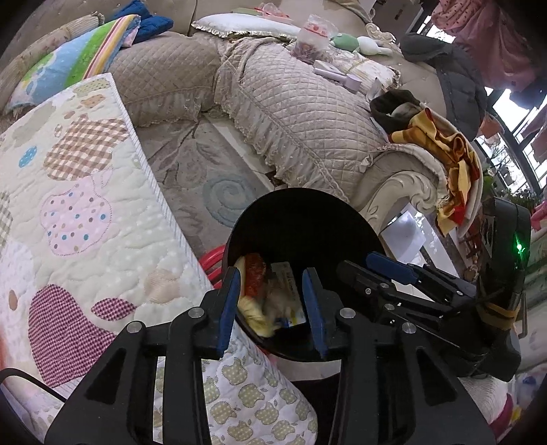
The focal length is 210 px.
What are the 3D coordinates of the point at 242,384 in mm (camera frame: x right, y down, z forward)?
(-21, 119, 122)

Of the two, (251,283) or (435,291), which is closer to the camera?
(435,291)

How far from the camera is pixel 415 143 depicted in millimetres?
459

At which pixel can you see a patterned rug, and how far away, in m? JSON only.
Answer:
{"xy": [205, 178], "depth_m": 0.799}

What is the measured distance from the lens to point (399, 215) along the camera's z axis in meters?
0.828

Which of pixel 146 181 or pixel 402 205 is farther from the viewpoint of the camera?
pixel 402 205

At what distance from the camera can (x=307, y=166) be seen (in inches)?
26.69

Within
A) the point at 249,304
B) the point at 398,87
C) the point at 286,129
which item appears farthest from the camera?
the point at 398,87

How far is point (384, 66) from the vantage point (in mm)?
757

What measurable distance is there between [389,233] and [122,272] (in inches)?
31.95

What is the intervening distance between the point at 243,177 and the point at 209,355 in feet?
2.756

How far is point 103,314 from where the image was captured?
11.2 centimetres

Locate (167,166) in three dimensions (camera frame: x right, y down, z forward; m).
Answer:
(-0.424, -0.235, 0.769)

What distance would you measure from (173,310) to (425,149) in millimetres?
646

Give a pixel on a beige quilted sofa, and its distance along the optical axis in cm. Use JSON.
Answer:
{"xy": [301, 113], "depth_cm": 62.4}

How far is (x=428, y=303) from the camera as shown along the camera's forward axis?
4.22 inches

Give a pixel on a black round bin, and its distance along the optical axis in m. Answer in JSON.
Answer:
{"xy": [301, 219], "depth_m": 0.301}

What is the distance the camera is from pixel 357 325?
0.227 ft

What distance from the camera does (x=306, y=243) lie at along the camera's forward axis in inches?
13.50

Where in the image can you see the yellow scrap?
[253, 317]

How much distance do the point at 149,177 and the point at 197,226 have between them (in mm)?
531
